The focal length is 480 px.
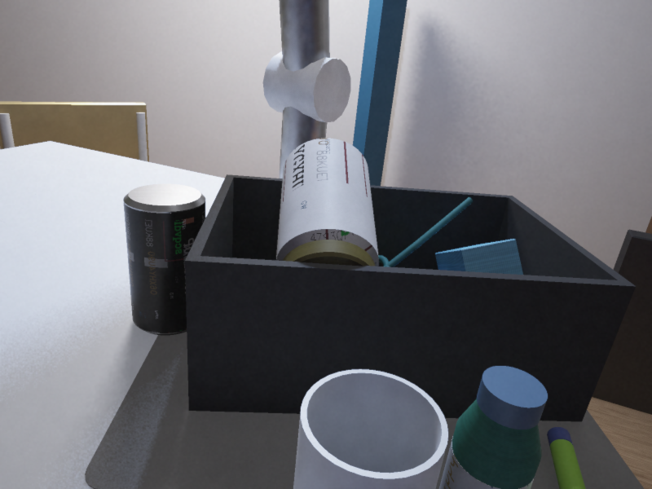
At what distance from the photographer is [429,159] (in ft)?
8.890

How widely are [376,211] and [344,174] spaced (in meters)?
0.144

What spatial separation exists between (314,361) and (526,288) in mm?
151

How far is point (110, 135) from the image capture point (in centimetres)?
154.5

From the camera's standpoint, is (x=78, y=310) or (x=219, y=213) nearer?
(x=219, y=213)

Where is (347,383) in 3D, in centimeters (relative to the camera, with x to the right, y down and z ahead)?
(1.2, 7.6, 26.2)

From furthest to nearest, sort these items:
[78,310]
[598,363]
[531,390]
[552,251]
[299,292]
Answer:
[78,310] > [552,251] > [598,363] > [299,292] > [531,390]

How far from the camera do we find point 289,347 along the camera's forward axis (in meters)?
0.327

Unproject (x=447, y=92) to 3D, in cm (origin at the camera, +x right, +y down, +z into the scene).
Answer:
(65.0, -81.6, 256.2)

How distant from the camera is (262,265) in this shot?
0.301 metres

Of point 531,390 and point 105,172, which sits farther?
point 105,172

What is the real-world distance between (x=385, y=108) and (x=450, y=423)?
2115 millimetres

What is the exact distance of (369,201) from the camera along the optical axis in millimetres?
365

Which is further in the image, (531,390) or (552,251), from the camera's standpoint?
(552,251)

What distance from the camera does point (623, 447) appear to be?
1.516 metres

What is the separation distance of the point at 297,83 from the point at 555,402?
48.8 centimetres

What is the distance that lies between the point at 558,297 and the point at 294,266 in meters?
0.180

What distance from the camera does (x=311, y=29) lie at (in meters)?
0.619

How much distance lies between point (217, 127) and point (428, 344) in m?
2.708

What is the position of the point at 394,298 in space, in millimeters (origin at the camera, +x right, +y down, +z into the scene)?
(45, 36, 316)

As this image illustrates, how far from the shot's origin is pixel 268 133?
2.796m

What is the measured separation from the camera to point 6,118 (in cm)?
135.4

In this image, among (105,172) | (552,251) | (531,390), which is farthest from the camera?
(105,172)
